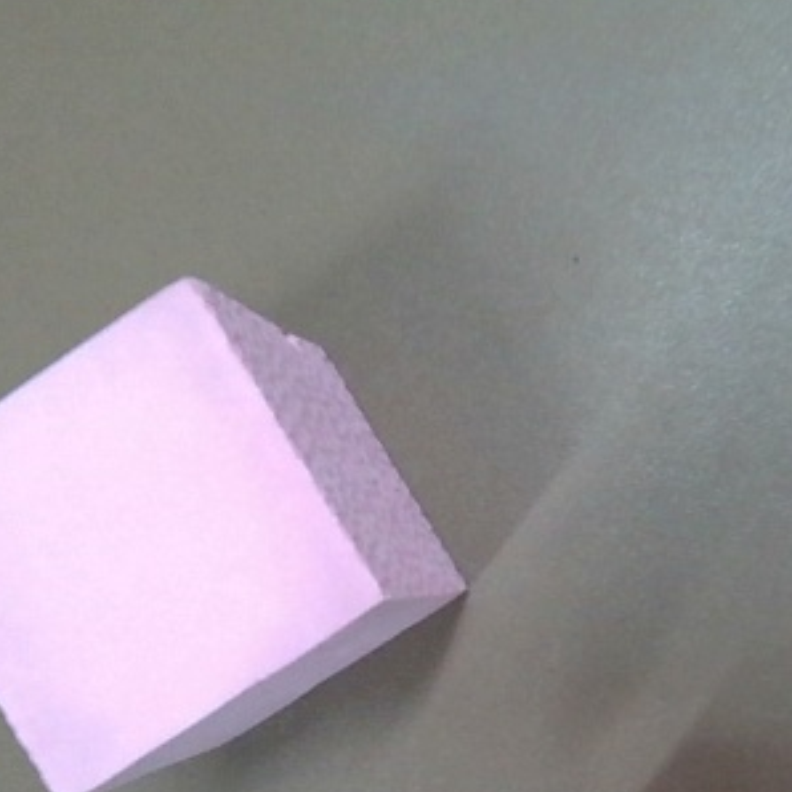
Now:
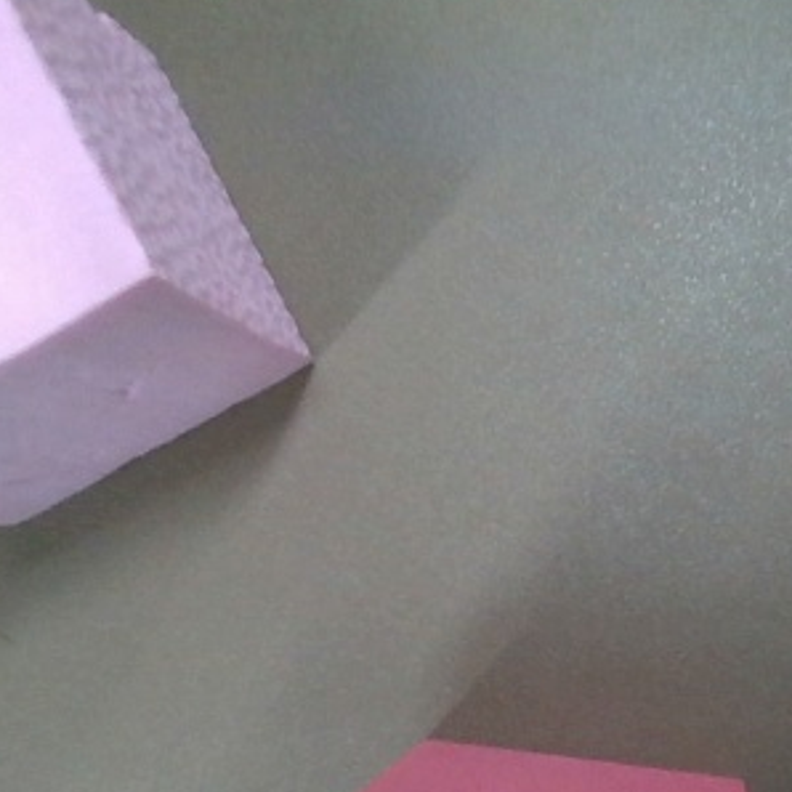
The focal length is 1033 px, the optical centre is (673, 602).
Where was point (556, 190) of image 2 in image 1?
[662, 430]
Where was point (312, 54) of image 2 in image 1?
[450, 332]
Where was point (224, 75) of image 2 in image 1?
[378, 355]
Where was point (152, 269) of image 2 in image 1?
[384, 595]
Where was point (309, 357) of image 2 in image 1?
[465, 587]
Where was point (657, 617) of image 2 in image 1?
[770, 783]
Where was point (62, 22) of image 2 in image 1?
[284, 380]
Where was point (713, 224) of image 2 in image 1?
out of view
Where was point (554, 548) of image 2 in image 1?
[679, 731]
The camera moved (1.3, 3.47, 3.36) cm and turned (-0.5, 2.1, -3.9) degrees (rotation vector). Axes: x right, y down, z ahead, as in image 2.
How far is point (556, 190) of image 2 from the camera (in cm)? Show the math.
Match in image 1: (662, 430)
Lens distortion: small
Without the rotation = (662, 430) rotated by (0.5, -2.1, 3.9) degrees = (636, 419)
Shift in y = 419 - 190 = 229 px
Pixels from centre = 419 - 602 = -183 px
Depth = (focal length * move down - pixels from centre * move ahead) / shift = (1033 * 3.47 - (-183) * 3.36) / 229 = (3584.51 - (-614.88)) / 229 = 4199.39 / 229 = 18.3 cm
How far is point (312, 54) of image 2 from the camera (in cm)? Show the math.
Match in image 1: (450, 332)
Lens distortion: small
Without the rotation = (450, 332) rotated by (0.5, -2.1, 3.9) degrees = (429, 304)
Shift in y = 304 - 54 = 250 px
Pixels from centre = 304 - 602 = -298 px
Depth = (focal length * move down - pixels from centre * move ahead) / shift = (1033 * 3.47 - (-298) * 3.36) / 250 = (3584.51 - (-1001.28)) / 250 = 4585.79 / 250 = 18.3 cm
